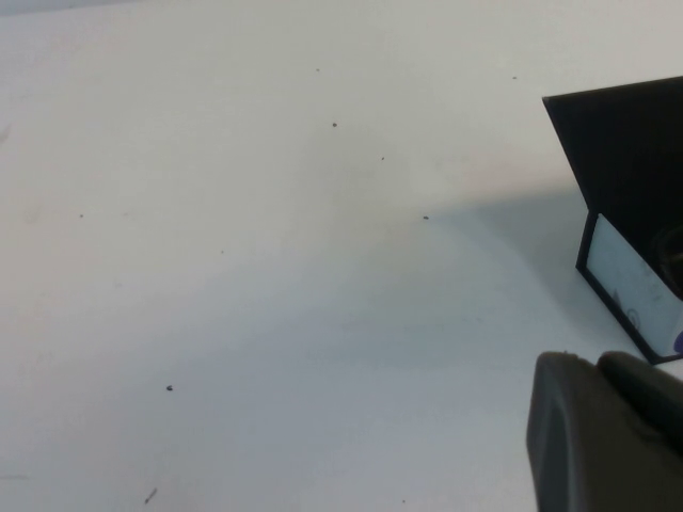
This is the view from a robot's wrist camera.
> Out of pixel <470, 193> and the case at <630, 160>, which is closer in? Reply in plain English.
Between pixel <470, 193> and the case at <630, 160>, the one that comes first in depth is the case at <630, 160>.
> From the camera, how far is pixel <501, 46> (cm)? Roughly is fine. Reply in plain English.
Along the camera's viewing axis, pixel <501, 46> is 55 cm out.
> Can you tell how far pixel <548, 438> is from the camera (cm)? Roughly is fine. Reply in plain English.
Pixel <548, 438> is at a depth of 10 cm.
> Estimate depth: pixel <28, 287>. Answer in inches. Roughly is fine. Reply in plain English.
In camera coordinates, pixel <28, 287> has a depth of 15 in.
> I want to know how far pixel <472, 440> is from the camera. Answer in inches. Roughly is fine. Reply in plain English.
In this image, the depth of pixel <472, 440> is roughly 11 in.
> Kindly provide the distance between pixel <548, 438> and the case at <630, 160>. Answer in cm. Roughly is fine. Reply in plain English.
The real-world distance between pixel <548, 438> and the case at <630, 160> is approximately 23 cm.
